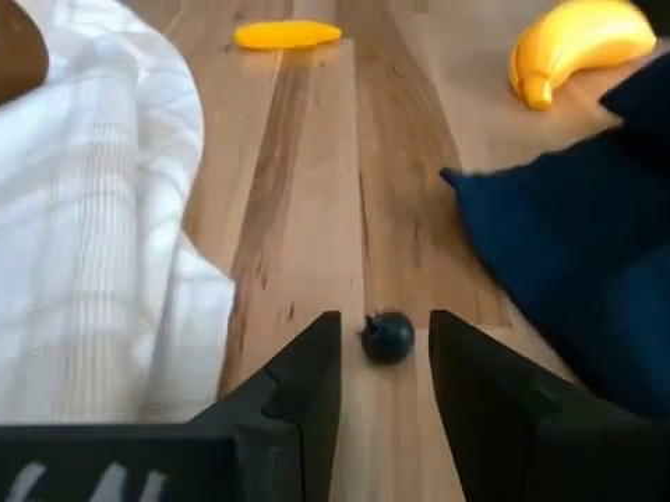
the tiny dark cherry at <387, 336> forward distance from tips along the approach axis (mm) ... 9
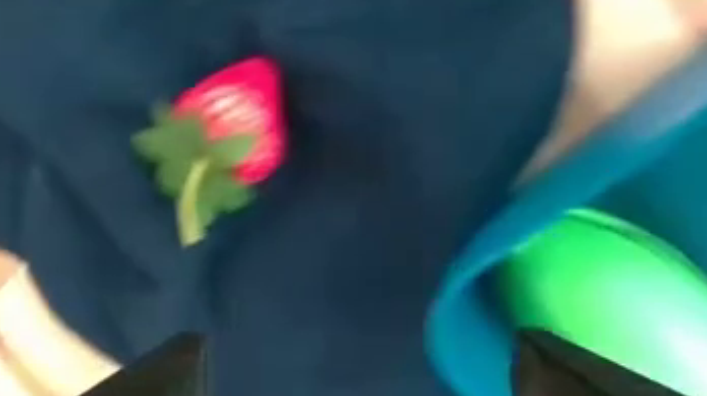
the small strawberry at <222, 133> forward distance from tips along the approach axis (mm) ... 76
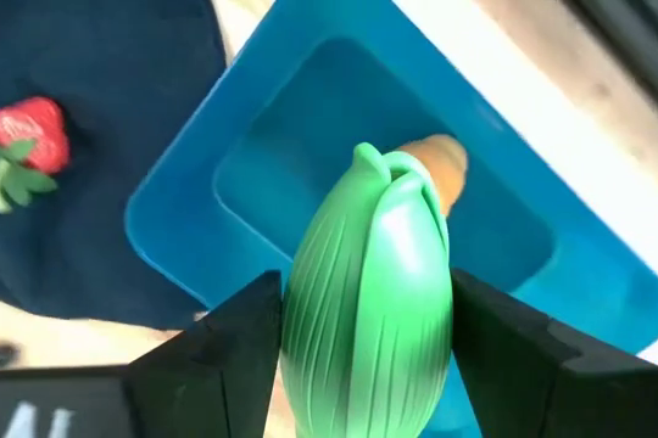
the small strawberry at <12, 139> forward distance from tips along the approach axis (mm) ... 71
